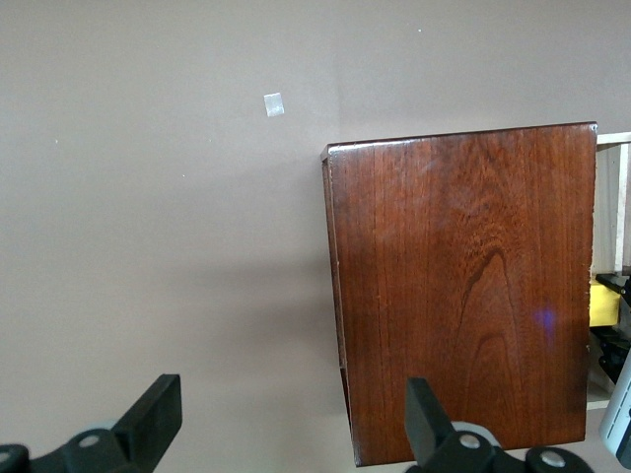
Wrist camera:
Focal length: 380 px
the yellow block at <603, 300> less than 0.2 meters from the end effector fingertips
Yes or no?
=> No
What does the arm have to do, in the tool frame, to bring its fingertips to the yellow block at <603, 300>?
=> Right by 0.330 meters, down by 0.027 meters, forward by 0.260 meters
